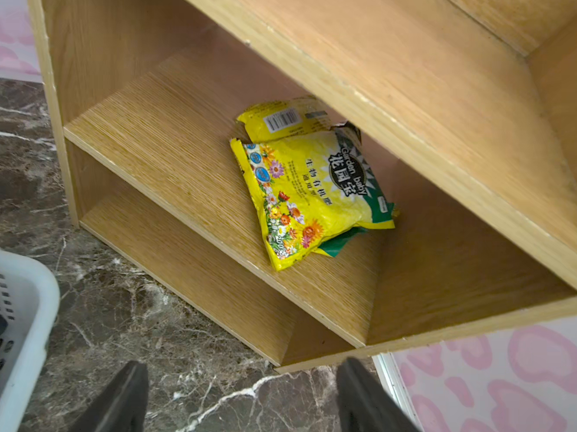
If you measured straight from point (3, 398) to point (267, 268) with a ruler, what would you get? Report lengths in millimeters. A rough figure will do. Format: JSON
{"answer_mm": 206}
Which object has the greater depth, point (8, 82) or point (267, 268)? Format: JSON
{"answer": "point (8, 82)"}
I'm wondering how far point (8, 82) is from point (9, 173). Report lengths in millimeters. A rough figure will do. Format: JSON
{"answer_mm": 160}
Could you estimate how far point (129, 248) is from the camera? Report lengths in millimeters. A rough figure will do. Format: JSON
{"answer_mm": 337}
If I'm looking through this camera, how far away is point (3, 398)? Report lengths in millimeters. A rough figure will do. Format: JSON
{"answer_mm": 171}
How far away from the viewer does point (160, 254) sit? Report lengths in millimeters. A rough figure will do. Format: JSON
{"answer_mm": 355}
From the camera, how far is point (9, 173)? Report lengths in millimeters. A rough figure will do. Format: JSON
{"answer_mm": 319}
